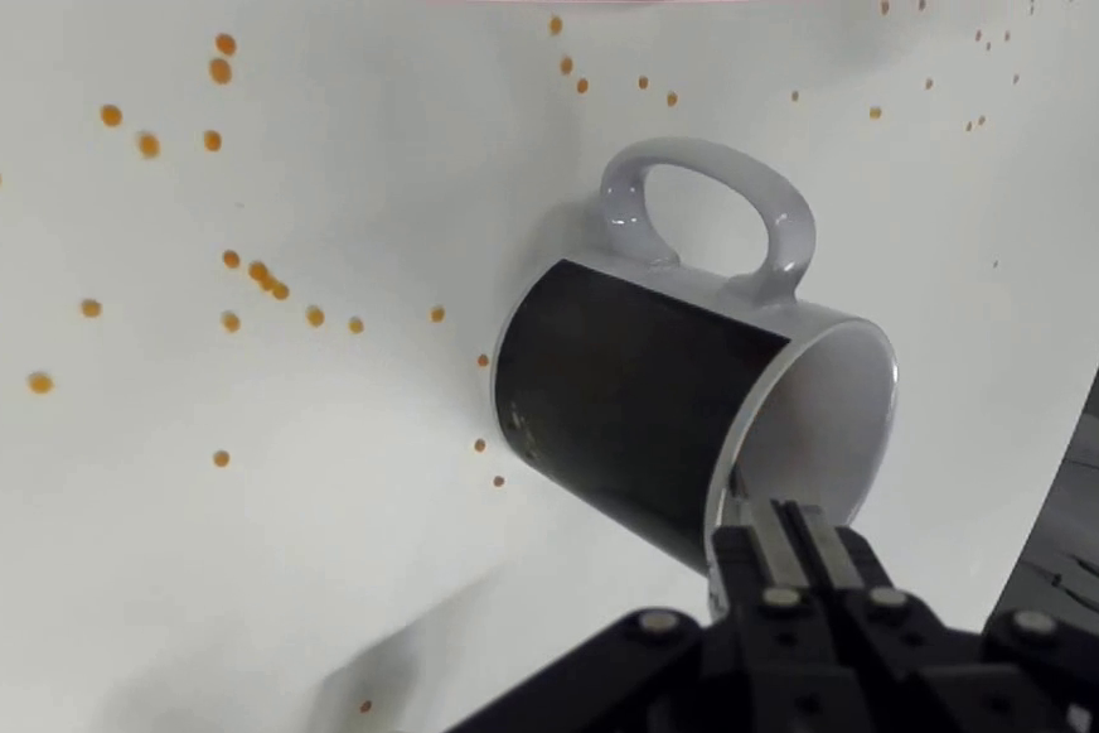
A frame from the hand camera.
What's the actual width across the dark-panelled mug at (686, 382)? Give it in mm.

approximately 122 mm

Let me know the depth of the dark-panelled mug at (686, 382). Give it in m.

approximately 0.229 m

